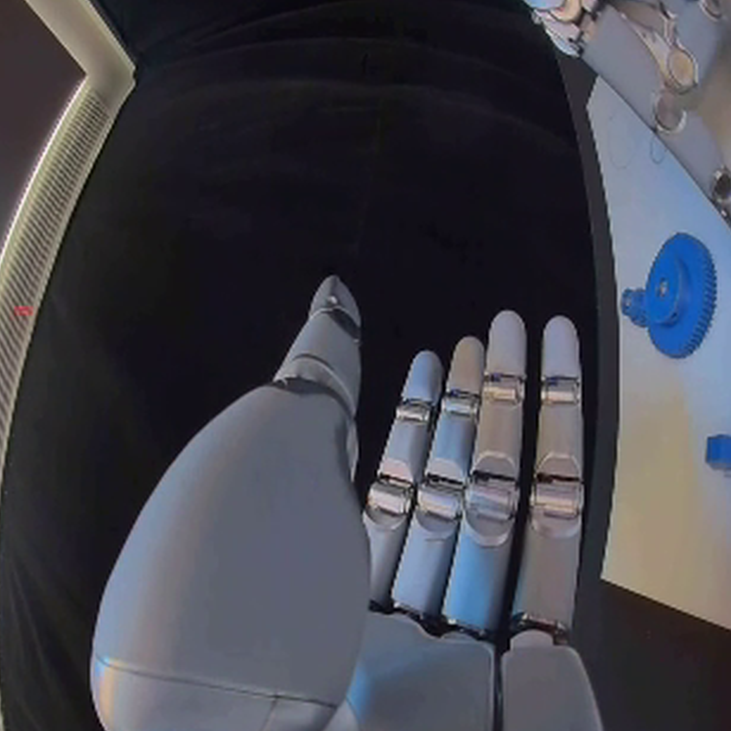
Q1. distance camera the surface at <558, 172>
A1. 24.0 in.

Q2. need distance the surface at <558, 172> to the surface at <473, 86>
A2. 10.6 in.

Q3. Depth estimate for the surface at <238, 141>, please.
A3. 28.8 in.

